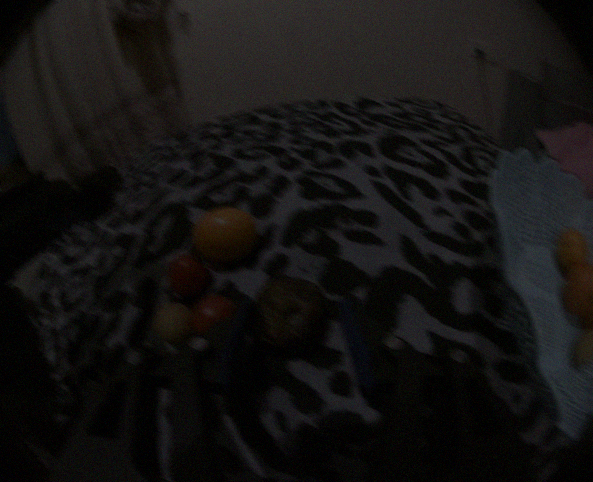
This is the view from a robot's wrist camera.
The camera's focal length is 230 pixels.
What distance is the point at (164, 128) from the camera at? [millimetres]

984 mm

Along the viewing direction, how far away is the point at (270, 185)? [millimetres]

200 mm

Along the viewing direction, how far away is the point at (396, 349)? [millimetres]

70 mm

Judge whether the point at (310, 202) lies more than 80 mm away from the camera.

Yep

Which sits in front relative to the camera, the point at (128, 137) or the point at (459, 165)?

The point at (459, 165)

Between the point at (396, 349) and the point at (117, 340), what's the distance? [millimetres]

192 mm

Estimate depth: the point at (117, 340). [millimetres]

130 mm

